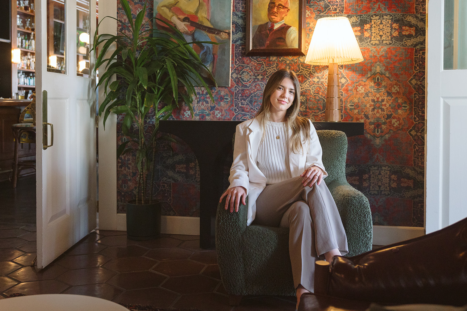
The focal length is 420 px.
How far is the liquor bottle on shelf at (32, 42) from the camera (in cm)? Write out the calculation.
Edge pixels: (32, 32), (31, 50)
Physical span: about 29.2 cm
Span in pixels = sqrt((32 - 31)^2 + (50 - 32)^2) = 18 px
Depth = focal length * physical span / span in pixels = 420 * 29.2 / 18 = 681.3 cm
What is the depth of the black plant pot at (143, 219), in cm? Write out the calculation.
Edge pixels: (146, 200), (146, 239)
Physical span: about 29.2 cm
Span in pixels = 239 - 200 = 39 px
Depth = focal length * physical span / span in pixels = 420 * 29.2 / 39 = 314.5 cm
